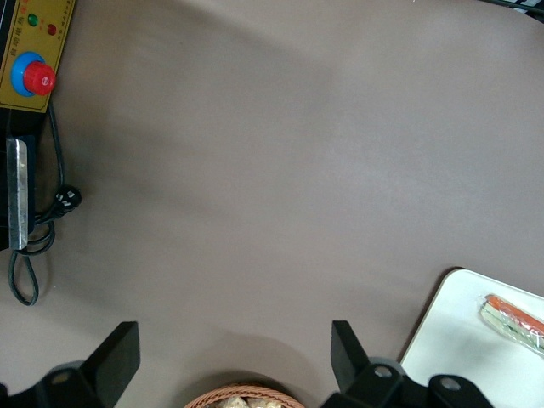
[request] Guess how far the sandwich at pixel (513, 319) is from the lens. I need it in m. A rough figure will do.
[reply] 0.49
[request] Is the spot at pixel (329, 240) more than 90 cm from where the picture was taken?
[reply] Nope.
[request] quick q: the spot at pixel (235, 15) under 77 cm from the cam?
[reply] Yep.
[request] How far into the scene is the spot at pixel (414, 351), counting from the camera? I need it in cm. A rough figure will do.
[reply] 55
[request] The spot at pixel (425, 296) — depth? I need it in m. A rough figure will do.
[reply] 0.53
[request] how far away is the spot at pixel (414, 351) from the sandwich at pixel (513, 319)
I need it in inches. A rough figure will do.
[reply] 6
